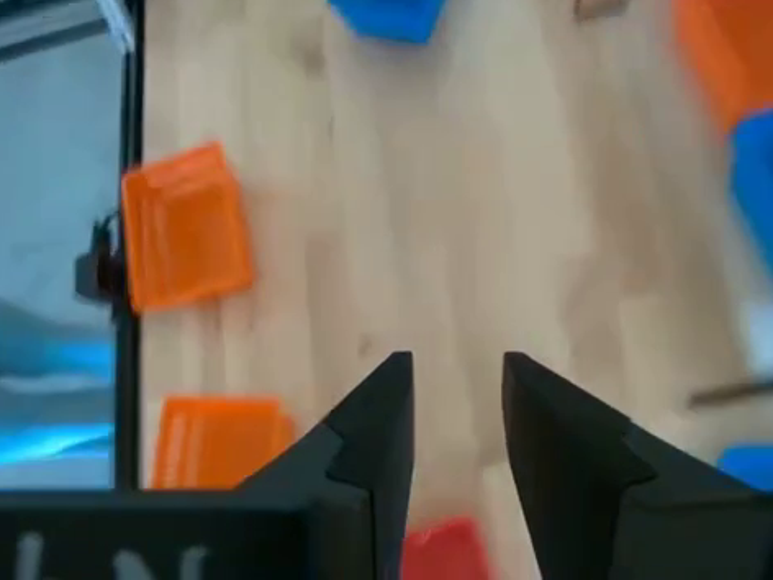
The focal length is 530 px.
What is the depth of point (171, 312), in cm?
56.0
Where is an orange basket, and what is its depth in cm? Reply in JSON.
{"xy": [189, 253], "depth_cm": 56.8}
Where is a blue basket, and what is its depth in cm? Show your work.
Pixel: (393, 15)
Endpoints: (343, 17), (438, 17)
Apparent size = 438 - 343 = 95 px
Physical size: about 10.4 cm
Distance from the camera = focal length * physical size / apparent size = 530 * 10.4 / 95 = 58.0 cm
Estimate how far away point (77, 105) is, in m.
1.767
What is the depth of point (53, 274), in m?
1.616
